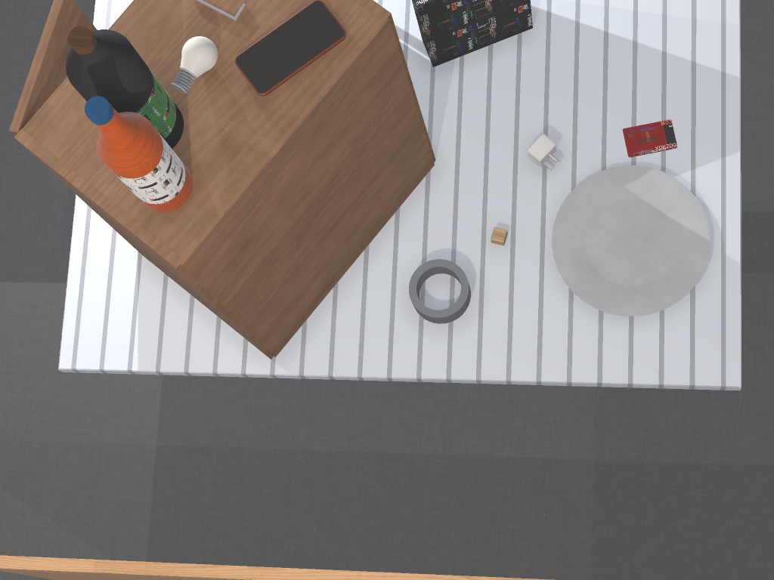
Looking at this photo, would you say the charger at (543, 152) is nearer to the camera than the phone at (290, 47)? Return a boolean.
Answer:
false
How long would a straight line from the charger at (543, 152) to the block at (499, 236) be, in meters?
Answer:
0.17 m
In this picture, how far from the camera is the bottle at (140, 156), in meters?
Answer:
1.89 m
